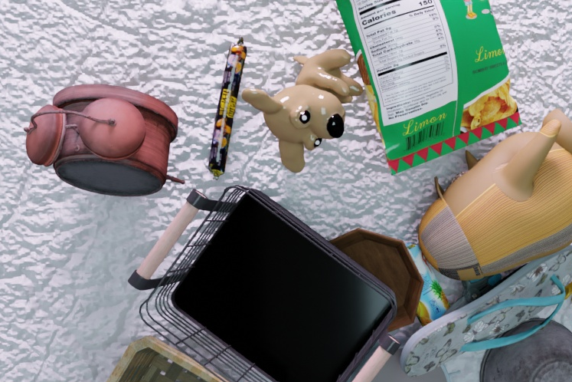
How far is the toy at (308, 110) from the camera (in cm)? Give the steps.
Edges: (262, 113), (351, 55)
Actual size ≈ 11.2 cm
Size in pixels = √((351 - 262)² + (113 - 55)²) = 106 px
Focal length ≈ 700 px
Distance = focal length × actual size / size in pixels = 700 × 11.2 / 106 = 74.0 cm
